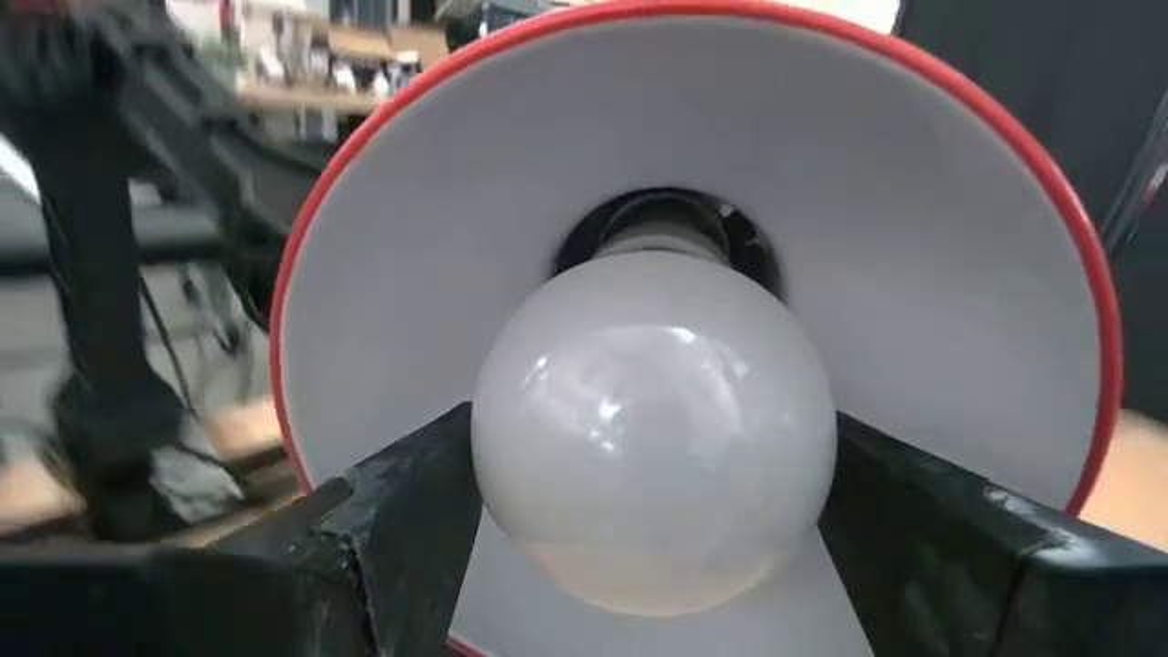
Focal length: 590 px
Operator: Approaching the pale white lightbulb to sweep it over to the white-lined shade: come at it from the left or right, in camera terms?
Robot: Left.
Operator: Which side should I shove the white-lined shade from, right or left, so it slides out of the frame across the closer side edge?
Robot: Left.
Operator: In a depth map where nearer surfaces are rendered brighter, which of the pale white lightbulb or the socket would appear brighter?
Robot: The pale white lightbulb.
